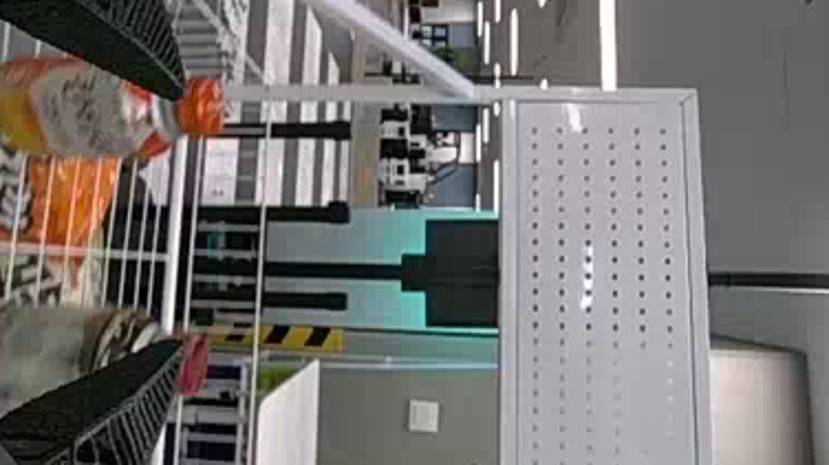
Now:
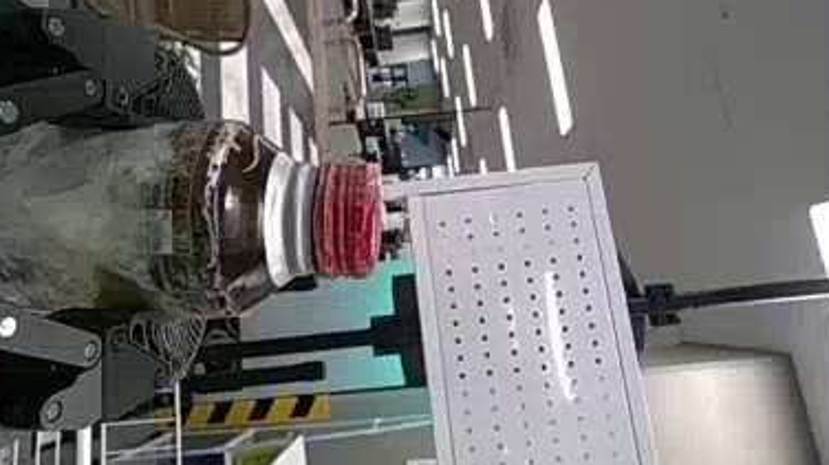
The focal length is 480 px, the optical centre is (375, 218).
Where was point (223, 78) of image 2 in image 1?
[270, 12]
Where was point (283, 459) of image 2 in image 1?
[297, 379]
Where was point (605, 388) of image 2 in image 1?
[670, 304]
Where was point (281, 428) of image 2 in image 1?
[295, 353]
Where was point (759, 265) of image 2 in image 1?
[790, 263]
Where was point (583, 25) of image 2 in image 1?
out of view
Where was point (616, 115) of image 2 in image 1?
hidden
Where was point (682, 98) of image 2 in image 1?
[741, 85]
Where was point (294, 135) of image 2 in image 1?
[331, 79]
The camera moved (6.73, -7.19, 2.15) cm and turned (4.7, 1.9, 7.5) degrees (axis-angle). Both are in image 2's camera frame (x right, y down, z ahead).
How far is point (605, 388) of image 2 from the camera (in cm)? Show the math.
Match in image 1: (670, 304)
Lens distortion: small
With the camera's turn undone = (670, 304) rotated by (-4.7, -1.9, -7.5) degrees = (664, 305)
Parallax in y = 305 - 388 = -83 px
Pixels from centre = 305 - 218 = 87 px
Depth = (focal length * move down - pixels from centre * move ahead) / parallax = (480 * (-7.19) - 87 * 2.15) / (-83) = (-3451.2 - 187.05) / (-83) = -3638.25 / (-83) = 43.8 cm
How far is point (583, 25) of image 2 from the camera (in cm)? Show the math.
Match in image 1: out of view, so can't triangulate
Depth by eye: about 365.6 cm
